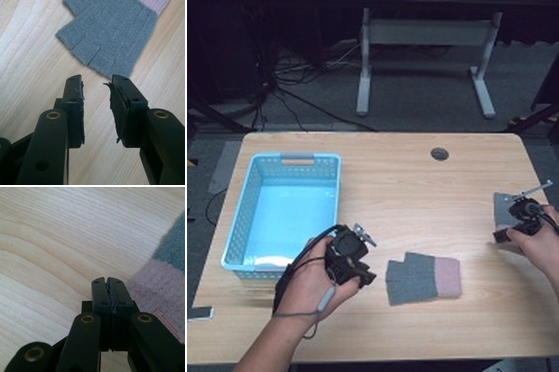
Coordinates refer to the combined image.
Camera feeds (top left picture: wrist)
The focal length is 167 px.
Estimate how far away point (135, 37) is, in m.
0.198
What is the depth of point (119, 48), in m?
0.192
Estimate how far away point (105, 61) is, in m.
0.187
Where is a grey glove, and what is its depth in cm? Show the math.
Position in the image: (111, 35)
Edge pixels: (58, 39), (148, 39)
Size in the image = 148 - 58 = 90 px
Real size ~ 10.7 cm
Depth = focal length * real size / size in the image = 167 * 10.7 / 90 = 19.9 cm
